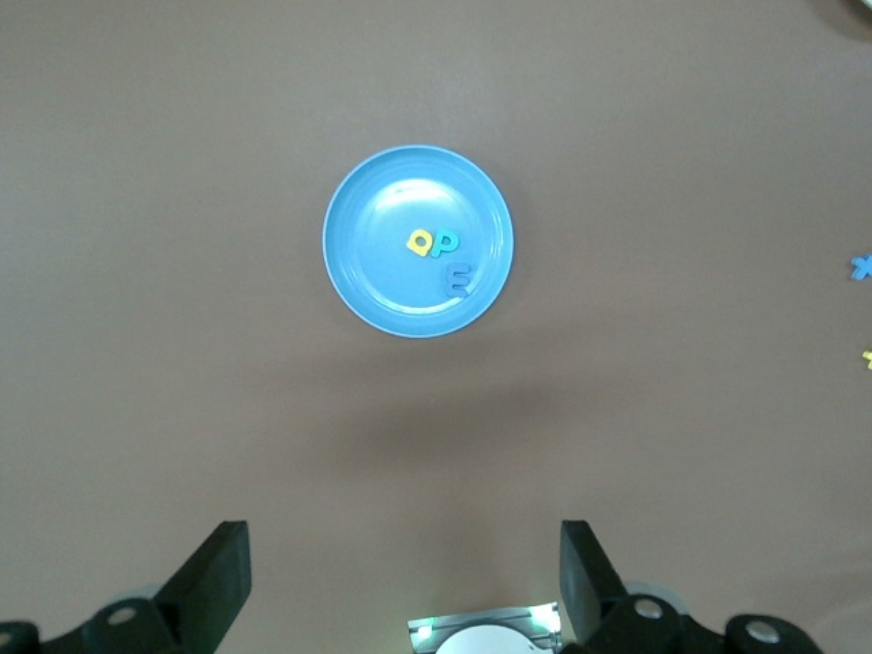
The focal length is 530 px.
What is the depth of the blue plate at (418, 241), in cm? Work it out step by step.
Physical size: about 19.6 cm
Edges: (418, 146), (418, 337)
Size in the image = 337 - 146 = 191 px
Distance from the camera = focal length * physical size / size in the image = 530 * 19.6 / 191 = 54.4 cm
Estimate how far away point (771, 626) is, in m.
0.095
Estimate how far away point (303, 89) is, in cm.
53.6
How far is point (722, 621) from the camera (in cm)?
67.4
